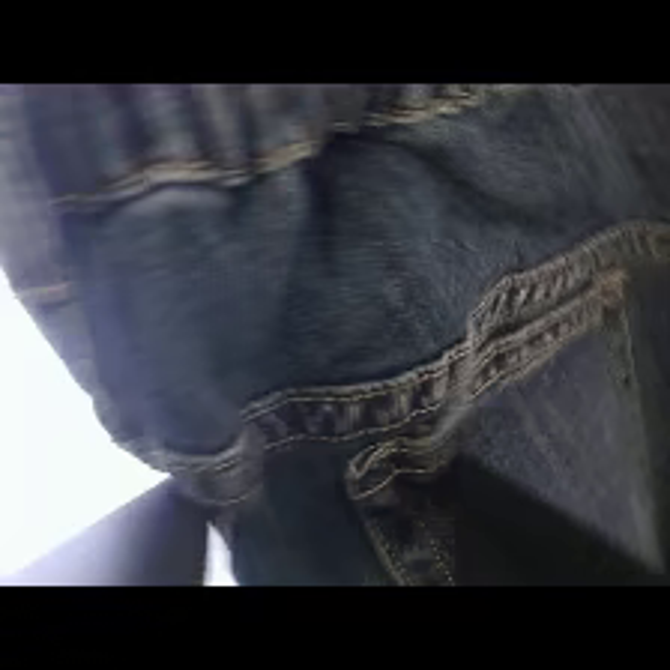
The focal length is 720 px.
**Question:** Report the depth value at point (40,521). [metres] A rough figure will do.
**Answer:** approx. 0.15m

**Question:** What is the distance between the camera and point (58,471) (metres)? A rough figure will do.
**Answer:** approx. 0.15m

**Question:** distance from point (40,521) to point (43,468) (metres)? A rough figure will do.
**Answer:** approx. 0.01m

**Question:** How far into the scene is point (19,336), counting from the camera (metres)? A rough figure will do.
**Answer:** approx. 0.15m

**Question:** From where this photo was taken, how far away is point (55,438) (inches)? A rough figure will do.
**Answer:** approx. 6in

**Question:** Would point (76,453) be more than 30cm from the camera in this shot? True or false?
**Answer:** false

